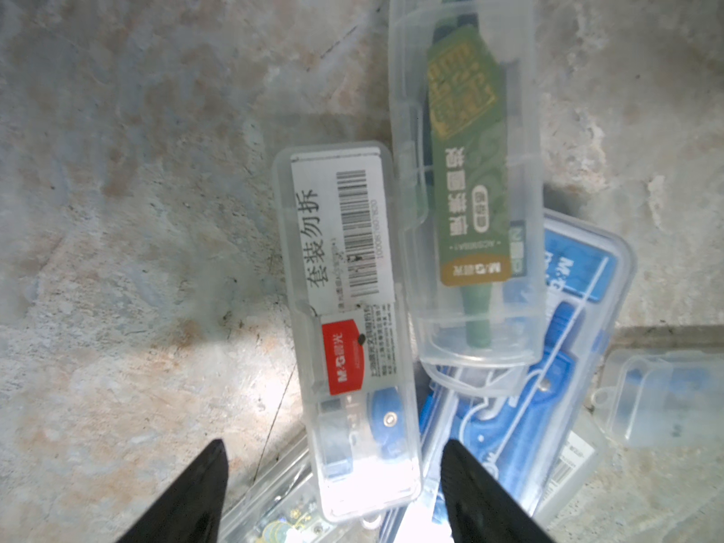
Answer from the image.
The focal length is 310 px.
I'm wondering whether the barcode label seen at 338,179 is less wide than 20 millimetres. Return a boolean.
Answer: False
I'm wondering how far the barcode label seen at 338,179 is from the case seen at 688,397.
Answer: roughly 192 millimetres
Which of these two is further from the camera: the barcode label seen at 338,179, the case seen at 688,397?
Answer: the case
